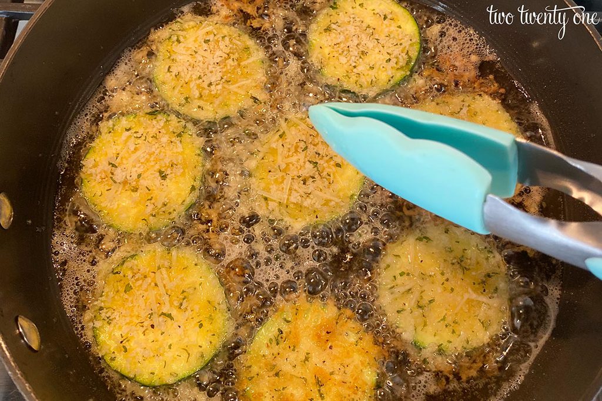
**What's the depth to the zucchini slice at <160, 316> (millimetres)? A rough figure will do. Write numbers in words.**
Three hundred millimetres.

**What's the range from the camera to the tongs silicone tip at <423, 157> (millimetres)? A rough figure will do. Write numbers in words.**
Two hundred thirty millimetres.

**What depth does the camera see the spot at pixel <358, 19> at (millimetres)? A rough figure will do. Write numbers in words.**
Three hundred thirty-nine millimetres.

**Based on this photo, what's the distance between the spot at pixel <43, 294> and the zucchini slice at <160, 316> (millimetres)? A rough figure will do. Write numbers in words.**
Fifty-eight millimetres.

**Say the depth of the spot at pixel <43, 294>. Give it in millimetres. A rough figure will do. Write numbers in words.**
Three hundred eleven millimetres.

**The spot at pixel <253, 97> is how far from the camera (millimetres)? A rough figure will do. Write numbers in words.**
Three hundred thirty-five millimetres.

